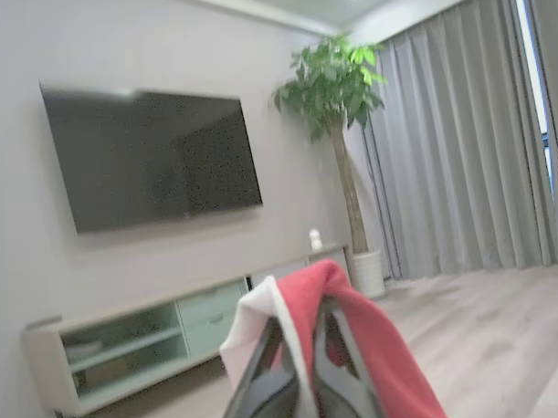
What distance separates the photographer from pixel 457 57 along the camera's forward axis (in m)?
3.482

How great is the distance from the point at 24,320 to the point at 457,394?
183.4 centimetres

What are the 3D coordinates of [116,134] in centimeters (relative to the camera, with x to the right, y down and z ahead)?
(-81.8, -36.7, 239.6)

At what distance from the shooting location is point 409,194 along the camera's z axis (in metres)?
3.821

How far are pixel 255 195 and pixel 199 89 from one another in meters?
0.724

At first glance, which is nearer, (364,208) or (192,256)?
(192,256)

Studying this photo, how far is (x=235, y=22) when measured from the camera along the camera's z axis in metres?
3.290

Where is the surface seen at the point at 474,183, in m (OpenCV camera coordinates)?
(1.502, -0.192, 3.455)

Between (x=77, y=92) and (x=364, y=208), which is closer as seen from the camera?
(x=77, y=92)

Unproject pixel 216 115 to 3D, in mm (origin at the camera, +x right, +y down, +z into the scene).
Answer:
(-371, -554, 2858)

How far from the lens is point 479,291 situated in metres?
2.781

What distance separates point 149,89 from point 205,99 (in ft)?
1.152

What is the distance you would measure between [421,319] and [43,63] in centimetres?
235.2

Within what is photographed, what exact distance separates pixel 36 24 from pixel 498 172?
9.915 ft

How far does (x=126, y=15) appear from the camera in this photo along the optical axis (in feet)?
8.889

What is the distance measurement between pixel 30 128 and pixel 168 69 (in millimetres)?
899

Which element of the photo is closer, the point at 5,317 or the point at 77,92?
the point at 5,317

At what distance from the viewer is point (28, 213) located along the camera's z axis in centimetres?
211.8

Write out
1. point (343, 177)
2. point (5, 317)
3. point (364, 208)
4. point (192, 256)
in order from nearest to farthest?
point (5, 317) → point (192, 256) → point (343, 177) → point (364, 208)

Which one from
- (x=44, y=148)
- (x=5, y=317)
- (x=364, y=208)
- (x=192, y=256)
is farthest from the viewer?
(x=364, y=208)

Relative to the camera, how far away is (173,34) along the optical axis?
2.909 m

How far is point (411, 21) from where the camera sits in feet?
11.943

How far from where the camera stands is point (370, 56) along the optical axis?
3353mm
